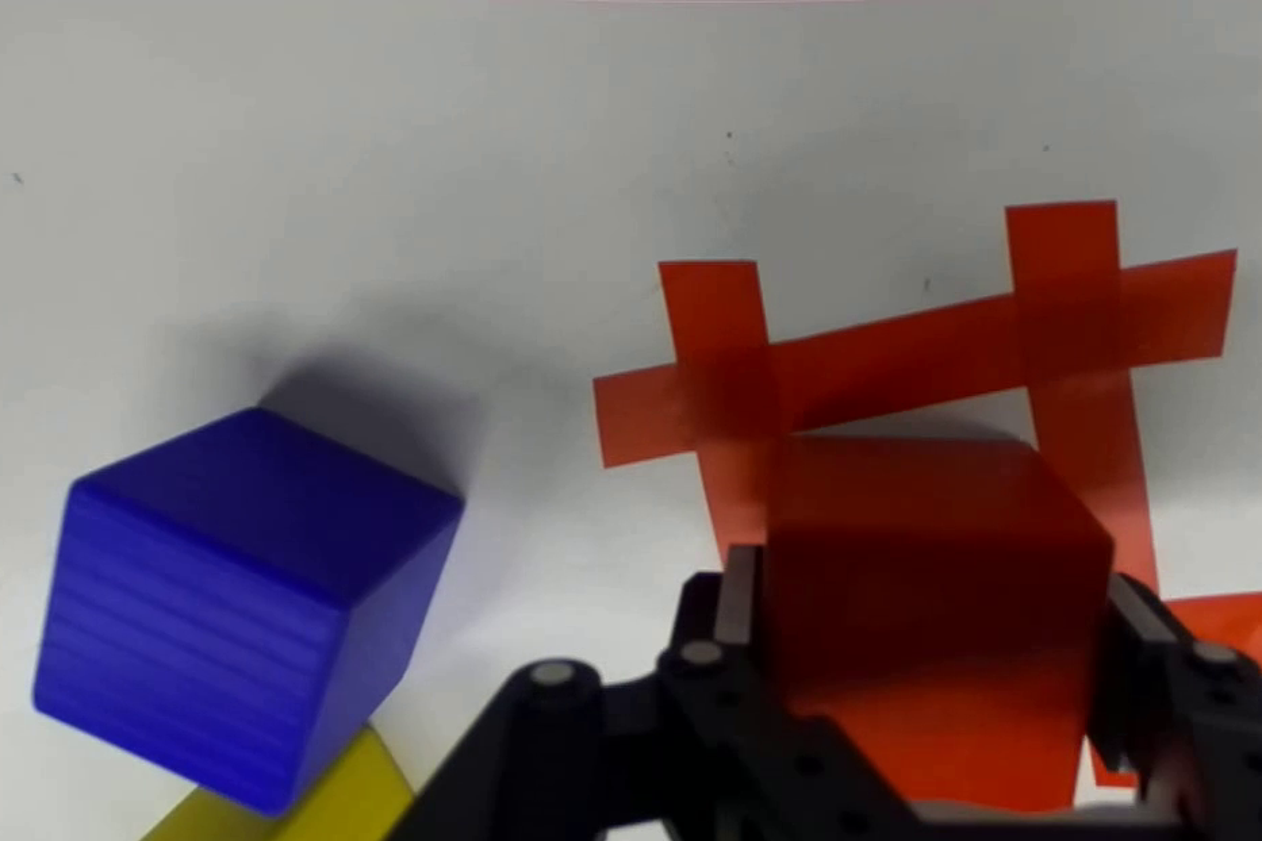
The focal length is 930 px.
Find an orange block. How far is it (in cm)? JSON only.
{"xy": [939, 552], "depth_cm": 13.6}
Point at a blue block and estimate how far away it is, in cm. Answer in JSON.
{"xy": [254, 545], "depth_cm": 15.5}
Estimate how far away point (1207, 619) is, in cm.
18.3
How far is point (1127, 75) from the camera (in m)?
0.154
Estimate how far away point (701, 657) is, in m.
0.120
